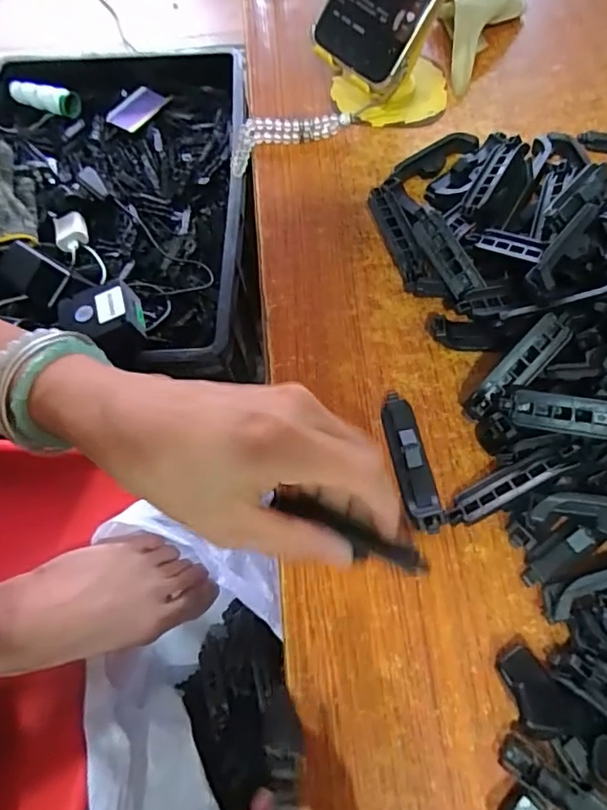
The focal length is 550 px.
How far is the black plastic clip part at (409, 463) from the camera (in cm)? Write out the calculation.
Opposite edges: (389, 393), (432, 533)
Real size ~ 7.5 cm
Size in the image = sqrt((432 - 389)**2 + (533 - 393)**2) = 146 px
Depth = focal length * real size / size in the image = 550 * 7.5 / 146 = 28.3 cm
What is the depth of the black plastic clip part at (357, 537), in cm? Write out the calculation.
Opposite edges: (274, 493), (424, 573)
Real size ~ 7.5 cm
Size in the image = sqrt((424 - 274)**2 + (573 - 493)**2) = 170 px
Depth = focal length * real size / size in the image = 550 * 7.5 / 170 = 24.3 cm
